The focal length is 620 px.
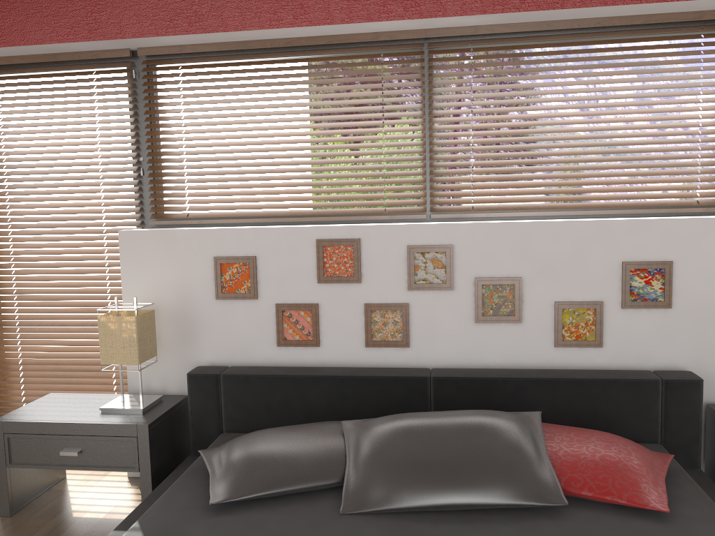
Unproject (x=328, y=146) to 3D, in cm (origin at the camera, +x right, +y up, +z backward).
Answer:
(-14, 59, -303)

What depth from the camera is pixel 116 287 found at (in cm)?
331

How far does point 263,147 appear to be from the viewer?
10.1 feet

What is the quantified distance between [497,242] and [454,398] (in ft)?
2.28

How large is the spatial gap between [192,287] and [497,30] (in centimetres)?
184

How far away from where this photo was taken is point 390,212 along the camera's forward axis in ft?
9.85

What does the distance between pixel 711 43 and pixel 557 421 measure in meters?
1.80

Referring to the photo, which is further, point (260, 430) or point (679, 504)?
point (260, 430)

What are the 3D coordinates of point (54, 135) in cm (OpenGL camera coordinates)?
(-158, 69, -323)

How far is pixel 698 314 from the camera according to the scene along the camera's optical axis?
8.54 ft

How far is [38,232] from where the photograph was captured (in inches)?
129

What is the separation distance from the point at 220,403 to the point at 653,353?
1.89 meters

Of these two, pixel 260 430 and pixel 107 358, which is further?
pixel 107 358

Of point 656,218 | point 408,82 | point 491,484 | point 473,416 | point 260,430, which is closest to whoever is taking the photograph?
point 491,484

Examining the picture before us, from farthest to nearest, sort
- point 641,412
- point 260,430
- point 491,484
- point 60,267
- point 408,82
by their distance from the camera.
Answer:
point 60,267 → point 408,82 → point 641,412 → point 260,430 → point 491,484

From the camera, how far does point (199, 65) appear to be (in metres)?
3.08

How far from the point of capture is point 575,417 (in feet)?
8.29

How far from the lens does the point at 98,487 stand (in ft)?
9.55

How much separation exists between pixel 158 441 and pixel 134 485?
0.49 metres

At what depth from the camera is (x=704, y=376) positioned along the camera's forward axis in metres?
2.62

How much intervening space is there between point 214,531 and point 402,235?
4.67ft

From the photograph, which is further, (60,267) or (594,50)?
(60,267)

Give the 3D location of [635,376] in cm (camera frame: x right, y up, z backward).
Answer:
(112, -44, -250)
